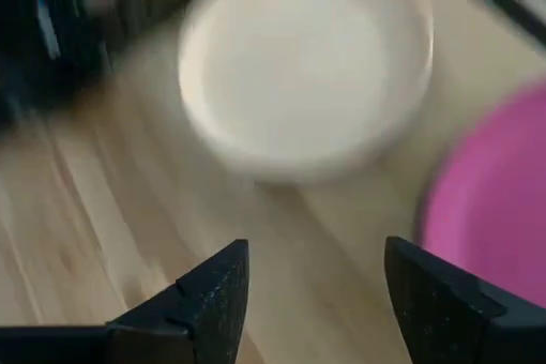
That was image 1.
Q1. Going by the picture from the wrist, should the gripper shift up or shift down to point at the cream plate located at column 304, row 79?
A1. up

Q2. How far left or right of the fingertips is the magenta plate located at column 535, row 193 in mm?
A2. right by 131 millimetres

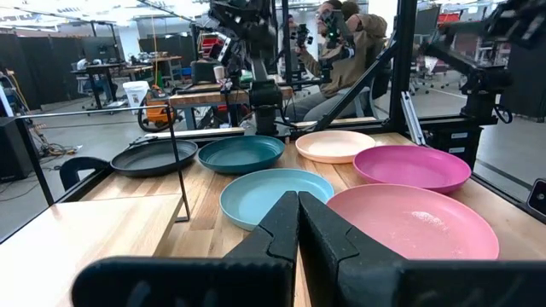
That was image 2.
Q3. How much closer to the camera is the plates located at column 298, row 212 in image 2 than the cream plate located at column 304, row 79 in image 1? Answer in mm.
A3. 189 millimetres

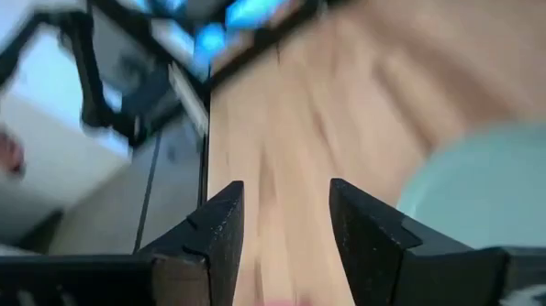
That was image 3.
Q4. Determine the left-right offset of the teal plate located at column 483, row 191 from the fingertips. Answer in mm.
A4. right by 184 millimetres

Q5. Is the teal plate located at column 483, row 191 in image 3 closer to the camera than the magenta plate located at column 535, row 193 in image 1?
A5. no

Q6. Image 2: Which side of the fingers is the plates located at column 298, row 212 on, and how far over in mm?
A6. left by 3 millimetres

